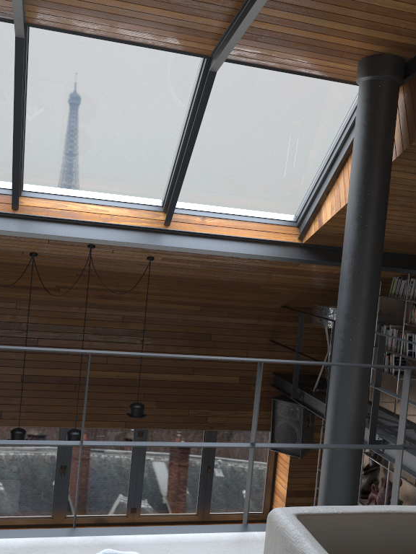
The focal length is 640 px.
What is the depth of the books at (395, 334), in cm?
710.4
